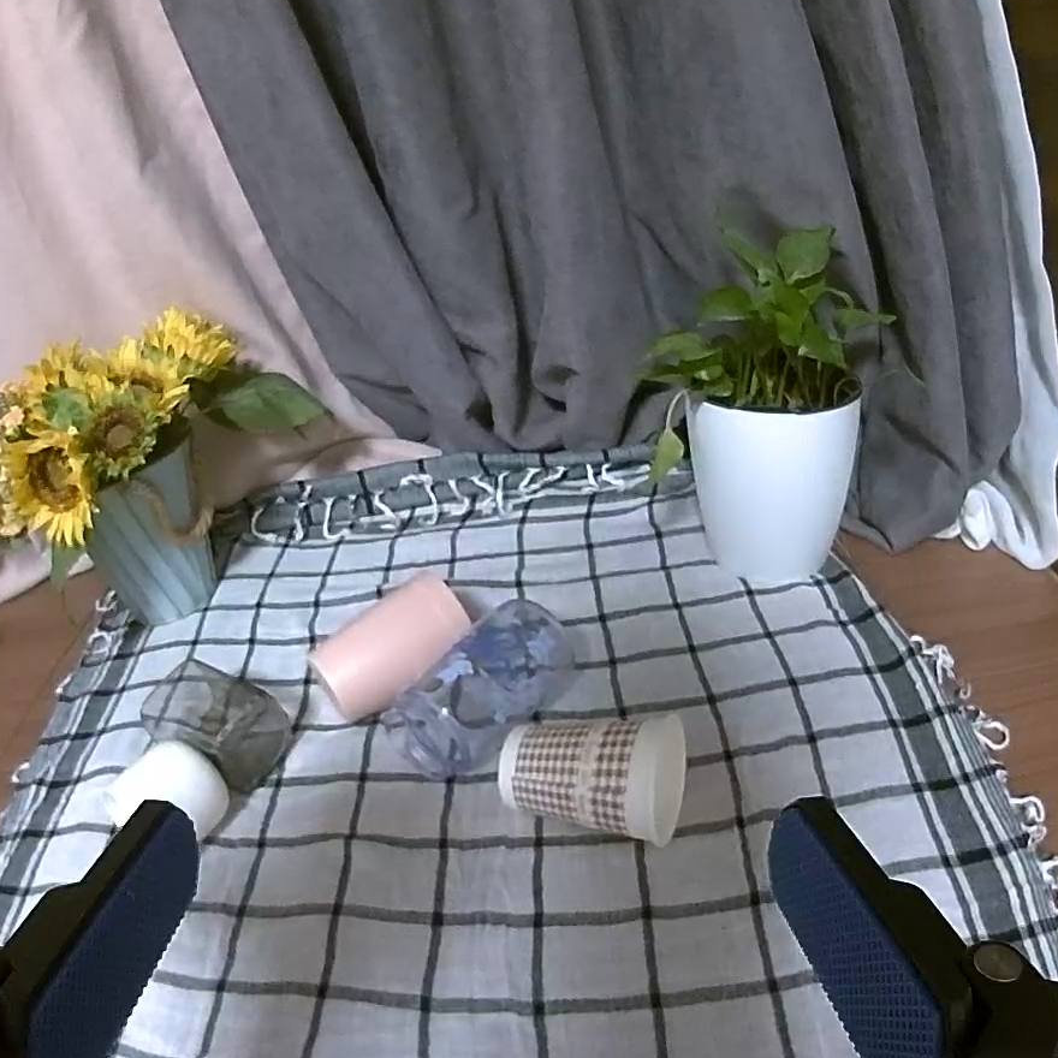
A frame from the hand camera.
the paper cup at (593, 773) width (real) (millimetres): 61
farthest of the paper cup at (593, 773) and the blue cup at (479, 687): blue cup
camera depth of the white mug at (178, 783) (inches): 16.5
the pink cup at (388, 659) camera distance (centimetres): 49.6
